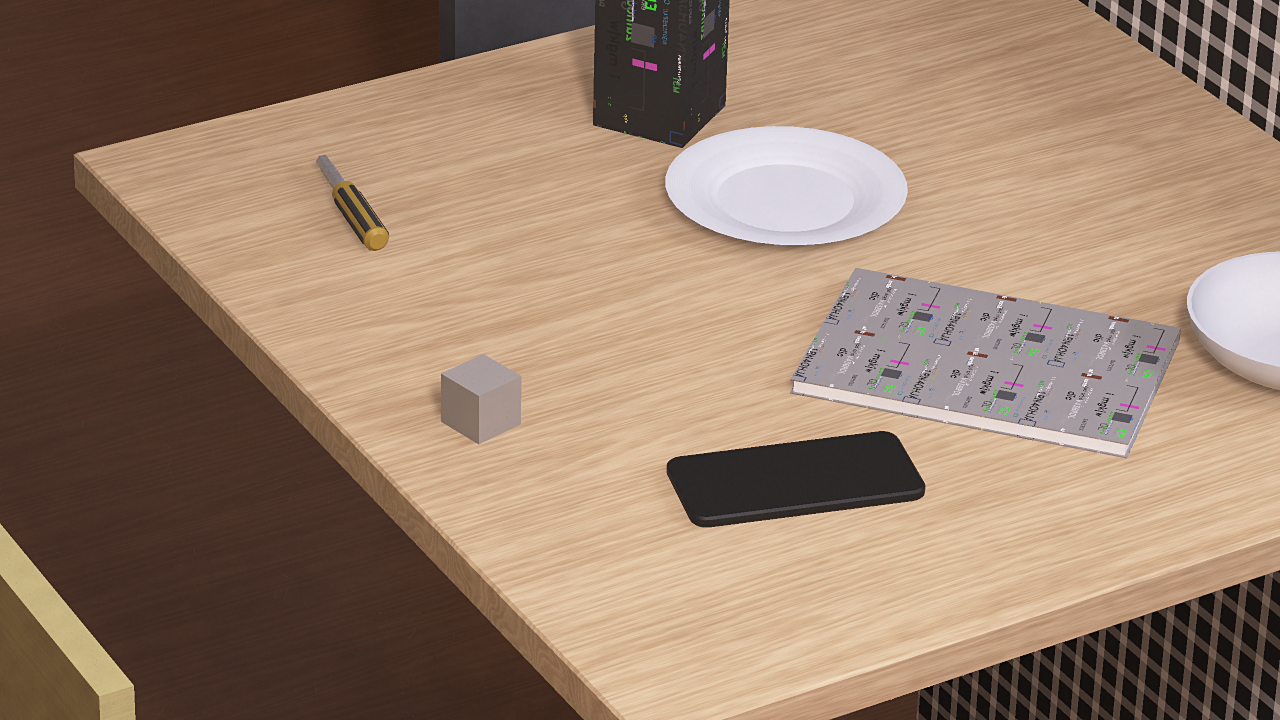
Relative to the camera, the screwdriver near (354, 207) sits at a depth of 3.12 m.
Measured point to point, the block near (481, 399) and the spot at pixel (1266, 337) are 0.53 m apart.
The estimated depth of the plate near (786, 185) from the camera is 3.18 m.
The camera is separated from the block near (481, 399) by 2.88 m.
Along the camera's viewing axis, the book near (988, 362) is 2.98 m out.
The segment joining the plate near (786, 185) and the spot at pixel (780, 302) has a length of 0.15 m.
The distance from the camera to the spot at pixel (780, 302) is 3.06 m.
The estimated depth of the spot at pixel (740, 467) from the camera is 2.87 m.
